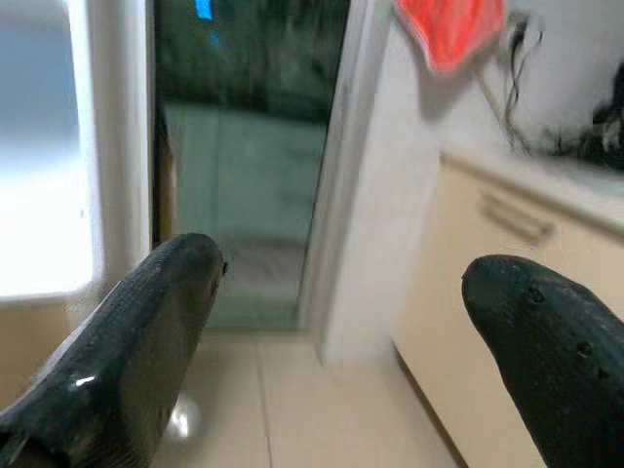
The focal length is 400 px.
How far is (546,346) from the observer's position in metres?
0.07

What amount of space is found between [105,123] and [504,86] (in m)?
0.93

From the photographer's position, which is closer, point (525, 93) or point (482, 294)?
point (482, 294)

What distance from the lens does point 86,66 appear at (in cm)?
25.3

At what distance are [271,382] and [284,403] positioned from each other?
0.07 meters

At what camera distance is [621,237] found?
1.913 feet

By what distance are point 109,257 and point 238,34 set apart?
0.93m

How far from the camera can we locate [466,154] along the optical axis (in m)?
0.90

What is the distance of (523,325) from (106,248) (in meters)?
0.30

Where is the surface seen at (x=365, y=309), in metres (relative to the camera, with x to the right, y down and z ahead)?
(0.145, 0.222, 1.090)

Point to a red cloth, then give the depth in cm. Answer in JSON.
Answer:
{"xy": [449, 28], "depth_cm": 82.1}

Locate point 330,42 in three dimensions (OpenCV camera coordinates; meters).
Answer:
(0.046, -0.499, 1.051)

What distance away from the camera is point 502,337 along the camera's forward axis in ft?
0.28

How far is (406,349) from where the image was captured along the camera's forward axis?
1.09m

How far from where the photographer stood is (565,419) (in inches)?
2.68

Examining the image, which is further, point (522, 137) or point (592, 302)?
point (522, 137)

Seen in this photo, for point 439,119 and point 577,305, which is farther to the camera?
point 439,119

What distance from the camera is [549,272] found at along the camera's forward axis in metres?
0.07
